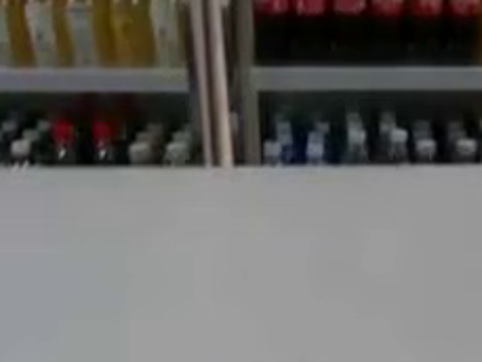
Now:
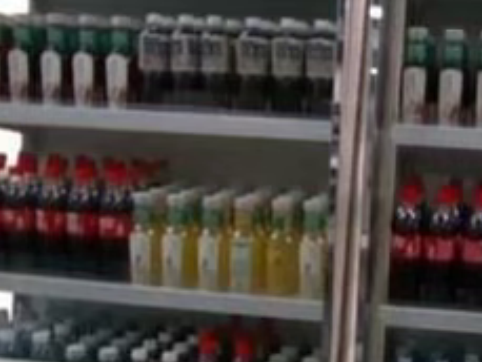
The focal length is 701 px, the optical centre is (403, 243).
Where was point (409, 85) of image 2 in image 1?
out of view
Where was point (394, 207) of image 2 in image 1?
out of view
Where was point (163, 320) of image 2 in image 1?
[2, 107]
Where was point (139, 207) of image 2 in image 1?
out of view
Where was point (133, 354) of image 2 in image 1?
out of view
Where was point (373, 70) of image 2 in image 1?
out of view
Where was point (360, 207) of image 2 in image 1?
out of view
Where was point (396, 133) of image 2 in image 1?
out of view
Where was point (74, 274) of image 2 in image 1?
out of view
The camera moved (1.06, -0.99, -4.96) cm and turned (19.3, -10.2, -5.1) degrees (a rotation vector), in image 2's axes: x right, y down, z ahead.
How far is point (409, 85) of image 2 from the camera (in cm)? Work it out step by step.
In image 1: out of view, so can't triangulate
Depth by eye ≈ 136.1 cm
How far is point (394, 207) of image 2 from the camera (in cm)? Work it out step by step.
In image 1: out of view, so can't triangulate
Depth by eye ≈ 141.6 cm
